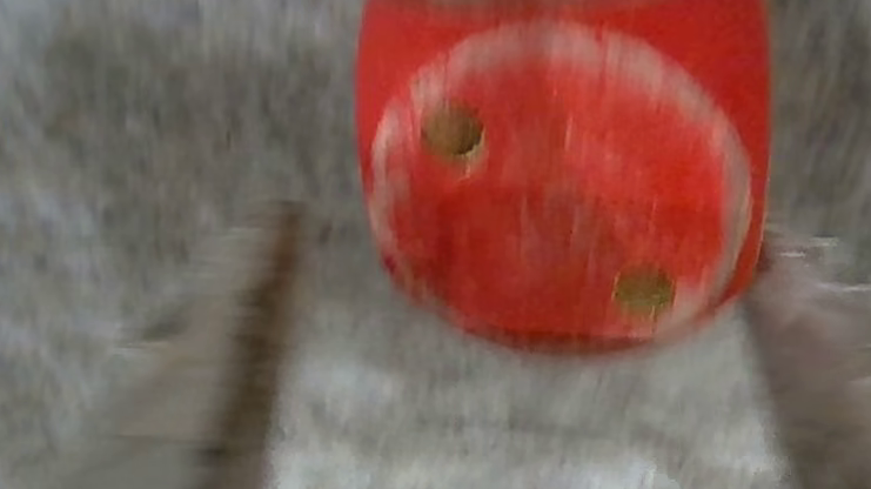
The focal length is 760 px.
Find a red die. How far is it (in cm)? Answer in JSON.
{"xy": [563, 58], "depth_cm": 7.9}
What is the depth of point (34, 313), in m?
0.18
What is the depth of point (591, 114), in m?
0.08
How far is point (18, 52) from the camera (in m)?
0.15
